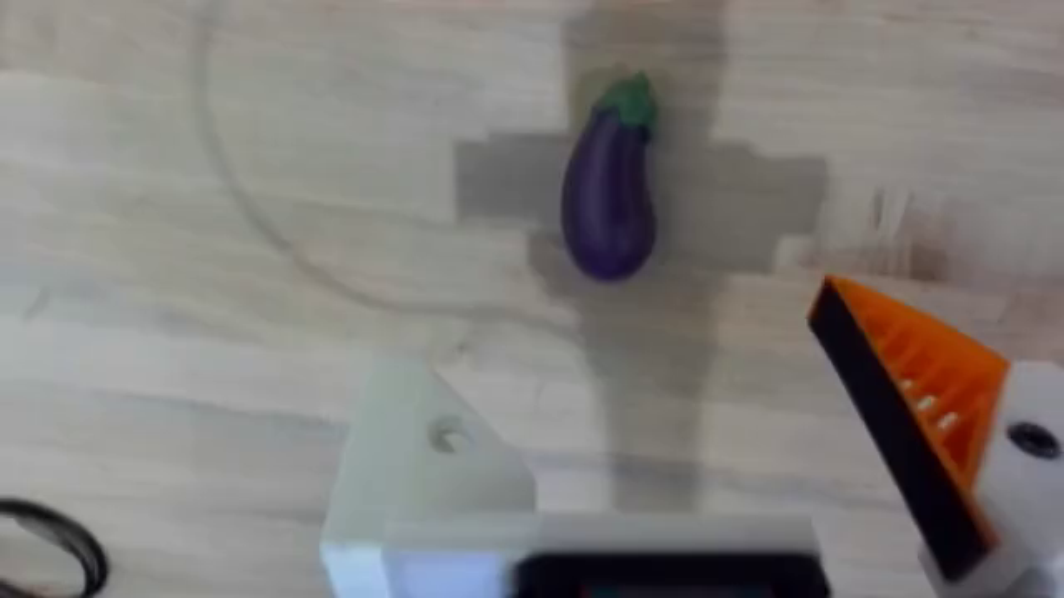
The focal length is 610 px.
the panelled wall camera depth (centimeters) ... No panelled wall in this image.
purple vegetable pixel ... (610, 180)
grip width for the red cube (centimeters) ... No red cube in this image.
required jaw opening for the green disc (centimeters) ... Green disc not found.
